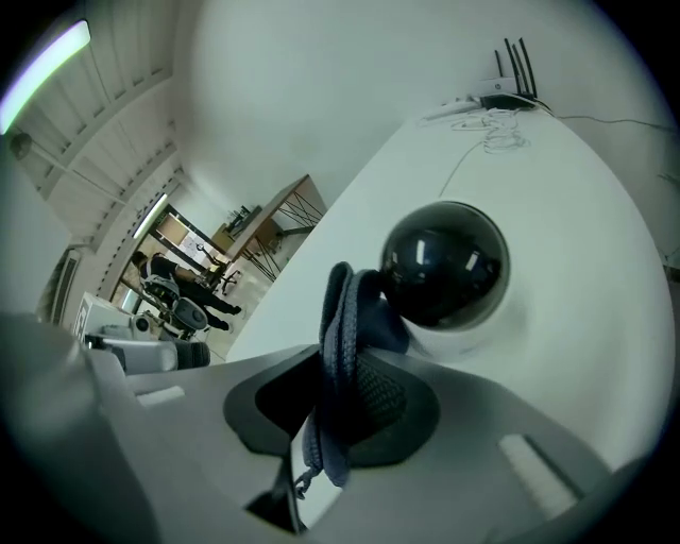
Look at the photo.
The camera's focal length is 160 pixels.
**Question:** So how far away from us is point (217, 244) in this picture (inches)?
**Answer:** 134.5 in from the camera.

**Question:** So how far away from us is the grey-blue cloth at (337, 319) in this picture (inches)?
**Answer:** 3.8 in from the camera.

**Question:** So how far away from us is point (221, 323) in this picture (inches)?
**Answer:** 76.0 in from the camera.

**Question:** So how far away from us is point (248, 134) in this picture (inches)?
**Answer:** 45.9 in from the camera.

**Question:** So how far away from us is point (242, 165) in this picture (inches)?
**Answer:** 63.0 in from the camera.

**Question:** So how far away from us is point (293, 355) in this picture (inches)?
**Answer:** 3.3 in from the camera.

